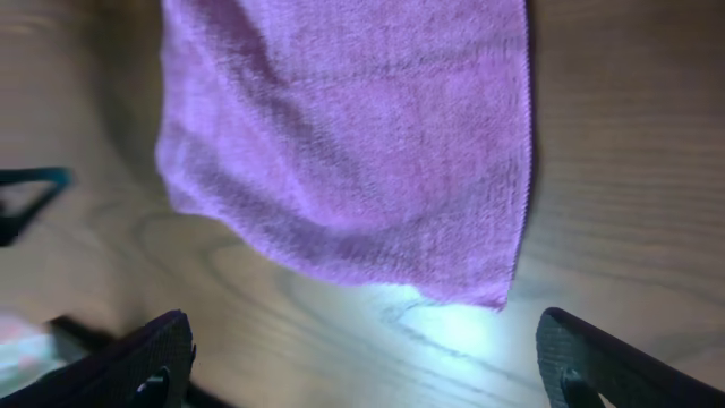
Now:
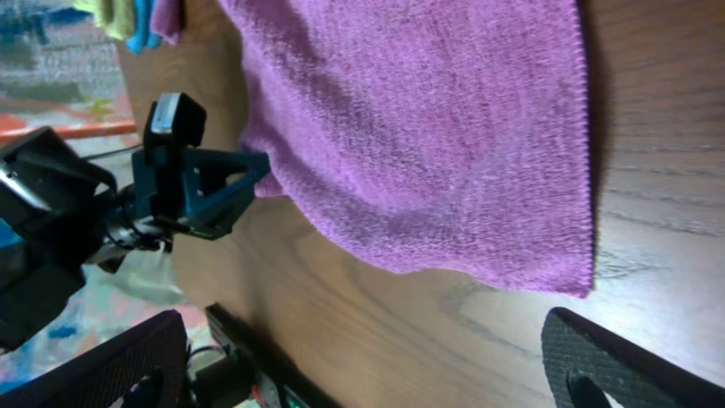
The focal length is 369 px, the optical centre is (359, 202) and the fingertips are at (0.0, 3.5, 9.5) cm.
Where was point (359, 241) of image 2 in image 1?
[309, 261]
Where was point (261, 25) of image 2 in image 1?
[215, 32]
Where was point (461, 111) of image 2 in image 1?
[425, 163]
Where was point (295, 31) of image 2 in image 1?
[253, 45]
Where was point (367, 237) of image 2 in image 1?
[318, 257]
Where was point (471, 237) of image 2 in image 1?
[431, 268]
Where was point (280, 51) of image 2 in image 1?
[237, 65]
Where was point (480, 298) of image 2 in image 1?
[420, 311]
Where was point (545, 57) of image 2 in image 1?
[502, 140]
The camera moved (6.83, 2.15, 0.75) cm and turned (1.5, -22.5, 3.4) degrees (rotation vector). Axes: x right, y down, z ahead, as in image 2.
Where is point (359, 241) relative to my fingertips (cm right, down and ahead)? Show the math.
Same point in image 1: (309, 261)
Lens distortion: small
Without the rotation = (309, 261) rotated by (-1.5, 22.5, -3.4) degrees = (461, 271)
Disparity in x = 461 − 359 = 102 px
Pixels from centre = 461 − 359 = 102 px
Depth = (focal length × move right − pixels from centre × move ahead) / disparity = (369 × 6.83 − 102 × 0.75) / 102 = (2520.27 − 76.5) / 102 = 2443.77 / 102 = 24.0 cm
Right of the camera = (x − centre x) × depth / focal length = (359 − 359) × 24.0 / 369 = 0.0 cm
Down from the camera = (y − centre y) × depth / focal length = (241 − 202) × 24.0 / 369 = 2.5 cm
Offset = (right, down, depth) − fingertips = (0.0, 2.5, 24.0) − (0.0, 3.5, 9.5) = (0.0, -1.0, 14.5) cm
Is that point where the fingertips would close? no
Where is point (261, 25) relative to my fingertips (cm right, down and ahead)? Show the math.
Same point in image 1: (215, 32)
Lens distortion: small
Without the rotation = (215, 32) rotated by (-1.5, 22.5, -3.4) degrees = (359, 59)
Disparity in x = 359 − 261 = 98 px
Pixels from centre = 359 − 359 = 0 px
Depth = (focal length × move right − pixels from centre × move ahead) / disparity = (369 × 6.83 − 0 × 0.75) / 98 = (2520.27 − 0) / 98 = 2520.27 / 98 = 25.7 cm
Right of the camera = (x − centre x) × depth / focal length = (261 − 359) × 25.7 / 369 = -6.8 cm
Down from the camera = (y − centre y) × depth / focal length = (25 − 202) × 25.7 / 369 = -12.3 cm
Offset = (right, down, depth) − fingertips = (-6.8, -12.3, 25.7) − (0.0, 3.5, 9.5) = (-6.8, -15.8, 16.2) cm
Is that point where the fingertips would close? no
